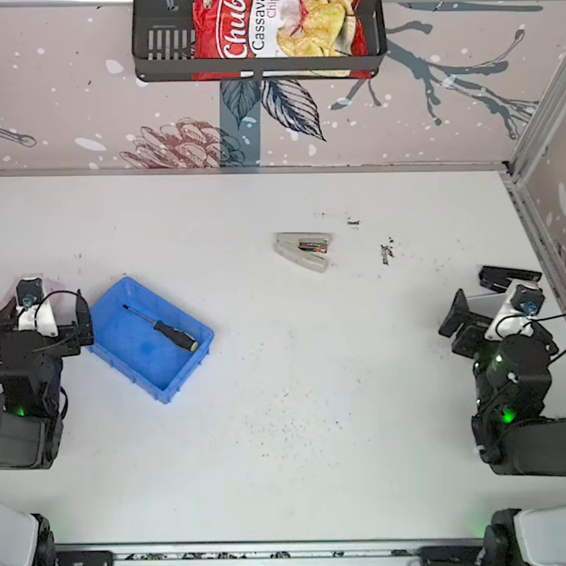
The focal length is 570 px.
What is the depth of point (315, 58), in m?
0.90
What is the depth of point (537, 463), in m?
0.62
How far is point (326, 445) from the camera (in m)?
0.87
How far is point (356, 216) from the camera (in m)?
1.16
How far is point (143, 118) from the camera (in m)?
1.17
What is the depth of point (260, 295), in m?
1.02
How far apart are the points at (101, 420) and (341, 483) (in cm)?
37.8
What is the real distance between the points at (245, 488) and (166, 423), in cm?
15.2
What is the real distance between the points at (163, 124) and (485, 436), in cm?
80.6
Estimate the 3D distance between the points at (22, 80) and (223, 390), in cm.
68.6
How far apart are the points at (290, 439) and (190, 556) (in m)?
0.21
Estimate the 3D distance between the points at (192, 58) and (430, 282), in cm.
58.7
